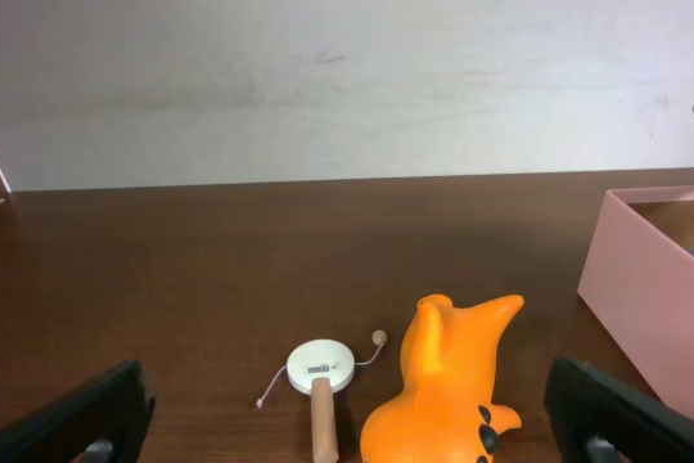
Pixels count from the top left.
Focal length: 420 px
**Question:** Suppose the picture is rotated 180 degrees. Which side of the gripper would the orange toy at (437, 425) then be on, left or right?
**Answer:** left

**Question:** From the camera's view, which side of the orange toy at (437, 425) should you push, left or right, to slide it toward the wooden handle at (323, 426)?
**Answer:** right

